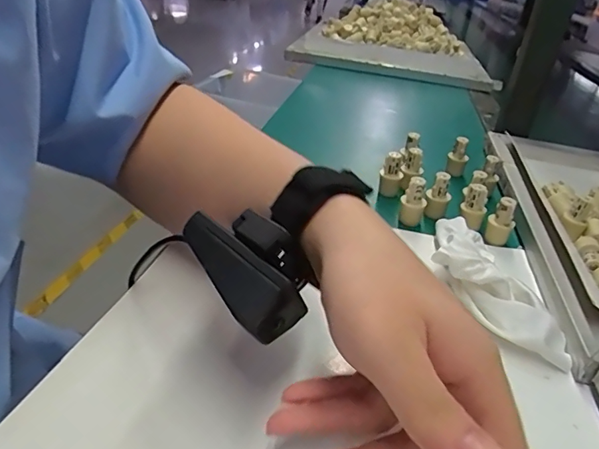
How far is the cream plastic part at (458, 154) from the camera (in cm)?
54.0
